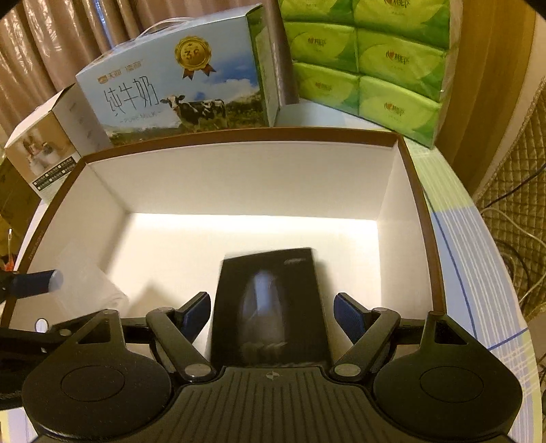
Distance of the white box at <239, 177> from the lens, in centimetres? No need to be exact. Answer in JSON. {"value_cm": 24}
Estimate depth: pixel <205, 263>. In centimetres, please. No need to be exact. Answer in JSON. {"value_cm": 27}
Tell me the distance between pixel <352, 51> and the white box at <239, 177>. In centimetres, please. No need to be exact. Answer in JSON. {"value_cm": 26}
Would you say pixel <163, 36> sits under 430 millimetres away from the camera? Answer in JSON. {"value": true}
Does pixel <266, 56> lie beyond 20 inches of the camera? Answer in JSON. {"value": false}
